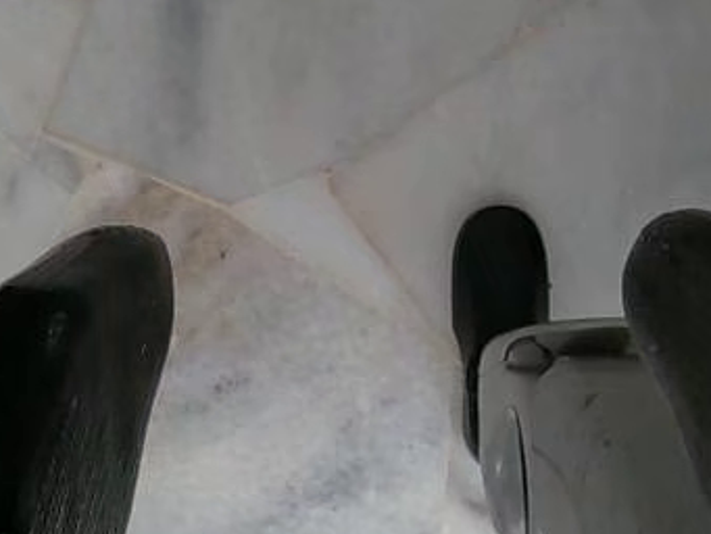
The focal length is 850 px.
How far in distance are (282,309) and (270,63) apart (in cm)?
19.7

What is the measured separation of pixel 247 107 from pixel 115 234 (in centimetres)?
59.3

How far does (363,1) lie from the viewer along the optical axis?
2.150 ft

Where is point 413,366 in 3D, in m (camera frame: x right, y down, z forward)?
(0.045, 0.076, 0.672)

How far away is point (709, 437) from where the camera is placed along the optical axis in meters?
0.088

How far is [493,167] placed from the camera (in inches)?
25.78

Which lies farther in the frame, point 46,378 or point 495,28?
point 495,28

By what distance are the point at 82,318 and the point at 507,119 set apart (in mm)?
607

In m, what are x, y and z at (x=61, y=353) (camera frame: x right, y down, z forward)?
(-0.024, 0.007, 0.068)

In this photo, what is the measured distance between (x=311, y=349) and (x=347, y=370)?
3.2 centimetres

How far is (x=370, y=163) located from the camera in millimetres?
665

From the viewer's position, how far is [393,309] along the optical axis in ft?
2.201

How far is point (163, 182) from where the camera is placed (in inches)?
26.96

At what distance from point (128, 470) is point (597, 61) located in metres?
0.617

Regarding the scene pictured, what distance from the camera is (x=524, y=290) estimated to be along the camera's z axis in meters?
0.628

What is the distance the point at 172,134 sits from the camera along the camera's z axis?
2.235 ft

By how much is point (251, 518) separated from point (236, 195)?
0.850 ft

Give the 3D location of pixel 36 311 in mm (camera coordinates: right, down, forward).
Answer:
(-27, 4, 73)

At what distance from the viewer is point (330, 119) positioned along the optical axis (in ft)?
2.184
